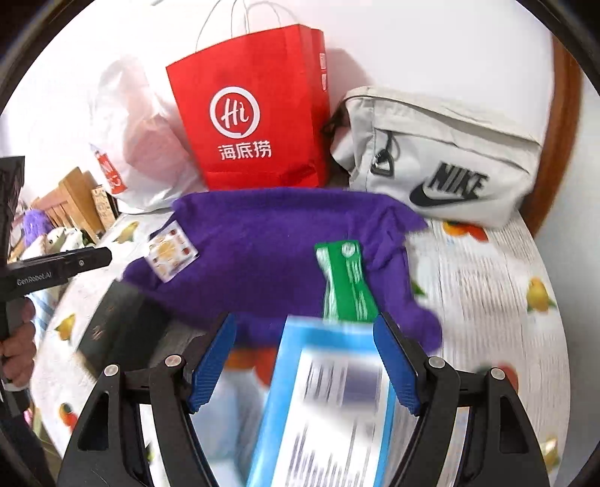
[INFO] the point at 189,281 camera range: 10.8 in.
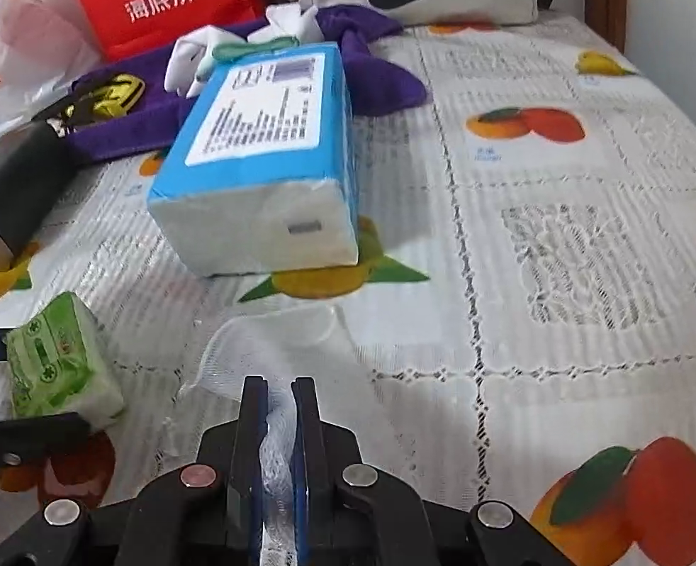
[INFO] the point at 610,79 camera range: 12.3 in.
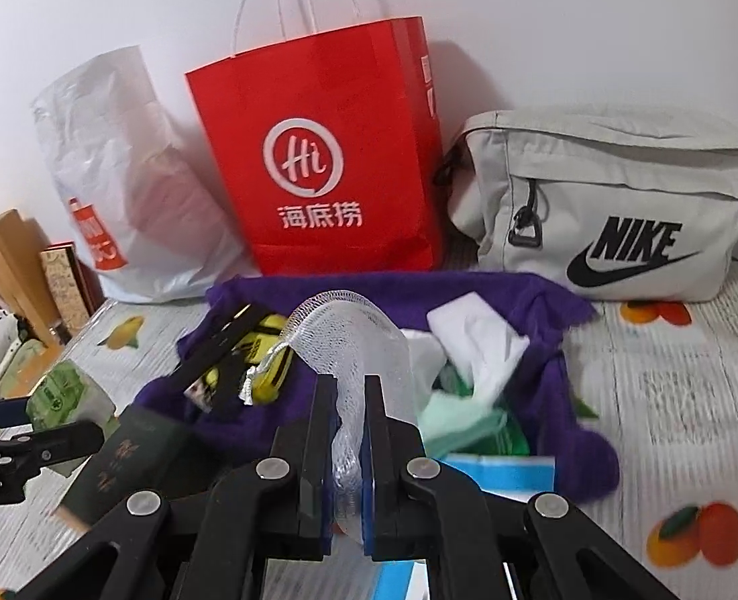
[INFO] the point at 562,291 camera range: 13.8 in.
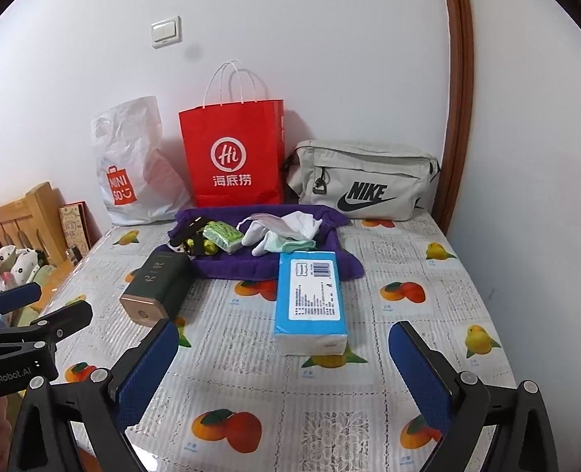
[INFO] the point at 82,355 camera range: 10.9 in.
